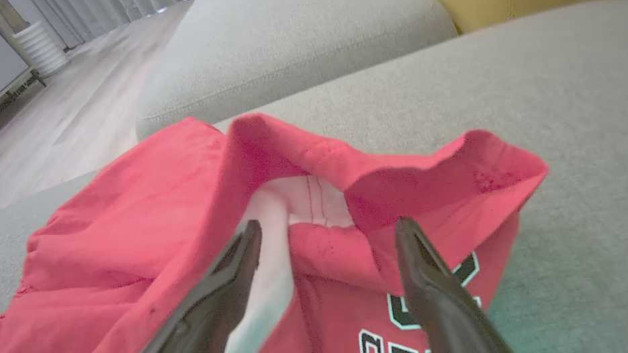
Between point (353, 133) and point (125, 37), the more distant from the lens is point (125, 37).
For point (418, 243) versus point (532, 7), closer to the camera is point (418, 243).
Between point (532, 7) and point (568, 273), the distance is 42.8 cm.
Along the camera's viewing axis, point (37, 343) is 12.5 cm out.
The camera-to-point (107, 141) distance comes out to 142.2 cm.
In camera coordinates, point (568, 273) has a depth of 13.6 cm.
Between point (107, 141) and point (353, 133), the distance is 148.0 cm.
